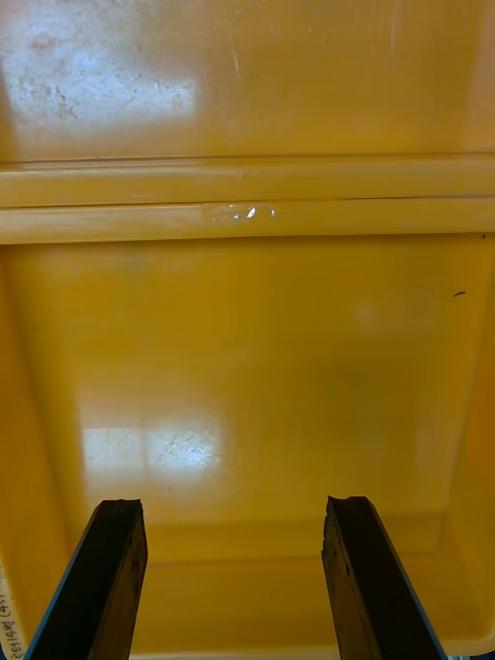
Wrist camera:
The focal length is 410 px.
Checking: how far is the yellow bin near x=249, y=361 from pixel x=152, y=275?
Options: 14 mm | 83 mm | 26 mm | 46 mm

83 mm

What is the depth value of pixel x=375, y=432?
Options: 500 mm | 290 mm | 861 mm

290 mm

distance camera the yellow bin near x=249, y=361
Options: 267 mm | 447 mm

267 mm

